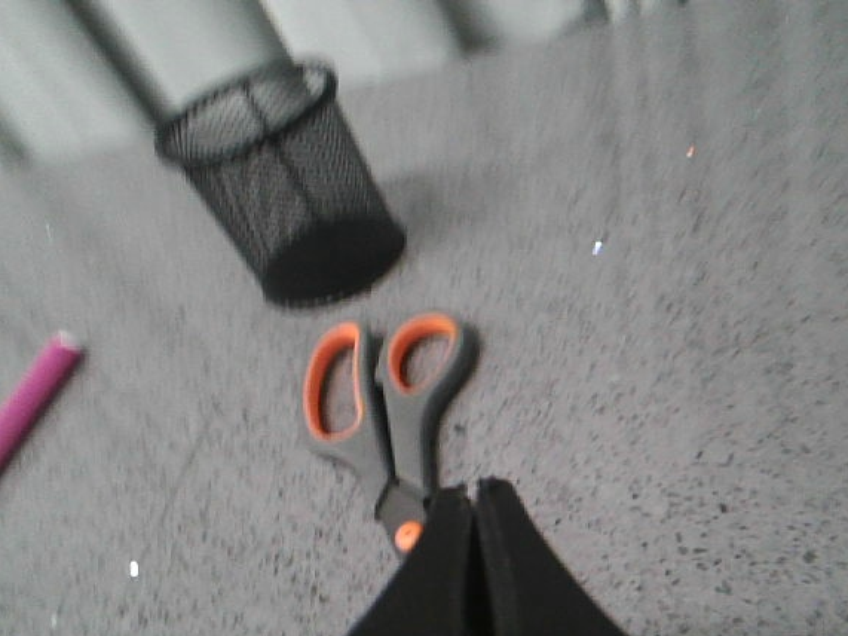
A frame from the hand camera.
**Question:** How far away does the scissor handle near column 415, row 404 sit from the point where this was shot, in centimetres?
**Answer:** 28.2 centimeters

**Question:** my fingertips and the scissors near column 388, row 445, less than 9 centimeters apart?
**Answer:** No

**Question:** how much to nudge the hand left or right for the scissor handle near column 415, row 404
Give it in centimetres.
**Answer:** Left: 2.3 centimeters

